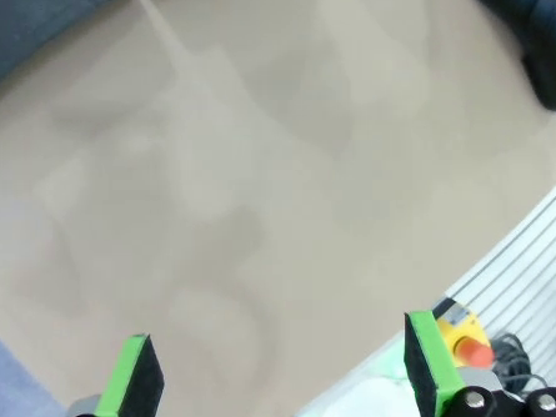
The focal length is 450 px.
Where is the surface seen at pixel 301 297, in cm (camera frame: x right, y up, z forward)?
(2.0, -7.5, 37.5)

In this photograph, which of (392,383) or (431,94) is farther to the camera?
(392,383)

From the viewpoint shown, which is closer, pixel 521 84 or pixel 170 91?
pixel 170 91

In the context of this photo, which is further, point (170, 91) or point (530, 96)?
point (530, 96)

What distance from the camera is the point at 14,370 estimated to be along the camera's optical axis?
118.0 centimetres

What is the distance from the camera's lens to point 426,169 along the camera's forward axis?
0.385 m

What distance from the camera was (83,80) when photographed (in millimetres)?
301

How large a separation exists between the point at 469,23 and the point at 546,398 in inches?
14.72

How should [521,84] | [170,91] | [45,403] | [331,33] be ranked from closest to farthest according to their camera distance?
[170,91]
[331,33]
[521,84]
[45,403]

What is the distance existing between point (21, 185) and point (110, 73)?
107 millimetres

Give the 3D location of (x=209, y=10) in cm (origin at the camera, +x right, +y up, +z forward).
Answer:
(-5.1, 14.8, 31.5)

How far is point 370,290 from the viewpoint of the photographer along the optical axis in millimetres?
391

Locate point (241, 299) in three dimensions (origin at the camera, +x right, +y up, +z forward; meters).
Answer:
(-0.029, -0.073, 0.362)

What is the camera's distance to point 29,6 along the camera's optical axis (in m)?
0.222

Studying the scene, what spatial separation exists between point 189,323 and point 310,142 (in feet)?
0.573

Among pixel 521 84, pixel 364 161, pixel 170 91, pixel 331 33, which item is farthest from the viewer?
pixel 521 84

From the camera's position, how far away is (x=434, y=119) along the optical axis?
37.9cm

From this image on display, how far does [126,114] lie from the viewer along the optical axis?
314mm

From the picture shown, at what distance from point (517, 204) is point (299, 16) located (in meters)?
0.285

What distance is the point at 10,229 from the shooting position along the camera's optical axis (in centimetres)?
30.4

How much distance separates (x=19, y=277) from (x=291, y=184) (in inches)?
9.03

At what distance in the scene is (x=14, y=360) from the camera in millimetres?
1177

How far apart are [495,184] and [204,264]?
11.20 inches
